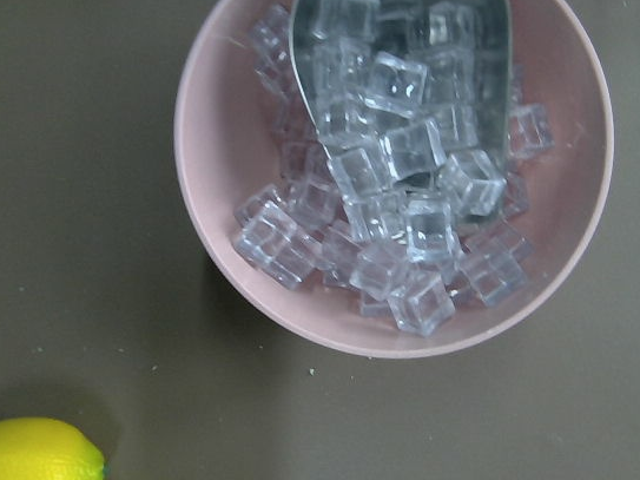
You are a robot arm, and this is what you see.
The spot at pixel (284,40) or the spot at pixel (216,304): which one is farther away from the camera?
Answer:
the spot at pixel (216,304)
Checking: how far is the spot at pixel (97,10) from my camera right now?
Answer:
35.1 centimetres
Distance of the spot at pixel (452,123) from the lens?
Answer:
25.6 centimetres
What distance is the spot at pixel (621,383) from the camera at?
Answer:
34.0 centimetres
please estimate depth for the spot at pixel (74,274)
Answer:
35.0 centimetres
what depth is the spot at pixel (277,433) at
Answer:
34.6 centimetres
